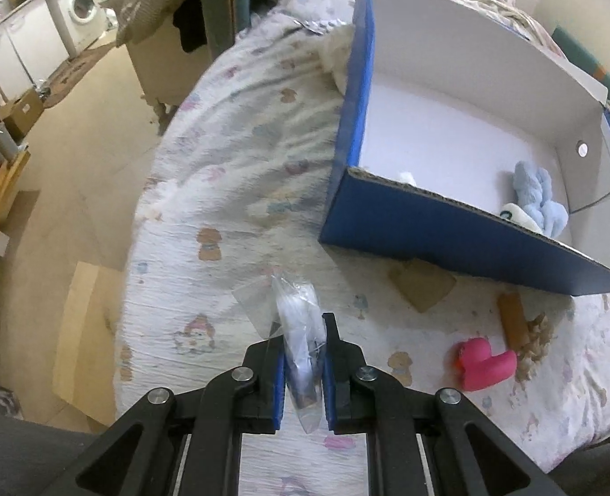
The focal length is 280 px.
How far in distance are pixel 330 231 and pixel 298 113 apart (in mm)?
166

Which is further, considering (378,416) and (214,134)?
(214,134)

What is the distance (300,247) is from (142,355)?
0.478ft

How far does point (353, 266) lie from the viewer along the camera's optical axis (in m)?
0.208

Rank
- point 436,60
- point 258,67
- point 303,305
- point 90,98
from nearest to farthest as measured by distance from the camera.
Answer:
1. point 303,305
2. point 436,60
3. point 258,67
4. point 90,98

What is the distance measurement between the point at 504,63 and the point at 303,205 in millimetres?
277

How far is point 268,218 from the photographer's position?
0.722ft

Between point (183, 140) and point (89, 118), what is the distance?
4.233 feet

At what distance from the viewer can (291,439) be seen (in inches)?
5.93

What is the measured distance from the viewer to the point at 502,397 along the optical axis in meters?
0.170

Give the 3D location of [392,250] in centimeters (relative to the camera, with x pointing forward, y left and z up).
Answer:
(19.1, -6.3, -0.1)

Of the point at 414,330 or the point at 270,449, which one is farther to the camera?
the point at 414,330

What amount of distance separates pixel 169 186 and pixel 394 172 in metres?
0.214

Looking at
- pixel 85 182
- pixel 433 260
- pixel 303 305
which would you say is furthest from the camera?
pixel 85 182

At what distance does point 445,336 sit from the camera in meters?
0.194

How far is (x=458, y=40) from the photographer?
188mm

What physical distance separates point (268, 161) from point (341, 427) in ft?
0.733

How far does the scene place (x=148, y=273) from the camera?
0.618 ft

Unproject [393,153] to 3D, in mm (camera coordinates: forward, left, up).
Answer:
(240, -84, 90)

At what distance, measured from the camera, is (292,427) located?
0.155 meters

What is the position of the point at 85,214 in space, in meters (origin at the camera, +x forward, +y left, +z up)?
(0.748, 0.787, 0.121)

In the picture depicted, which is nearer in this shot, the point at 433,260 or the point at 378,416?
the point at 378,416

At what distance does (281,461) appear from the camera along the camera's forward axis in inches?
5.62
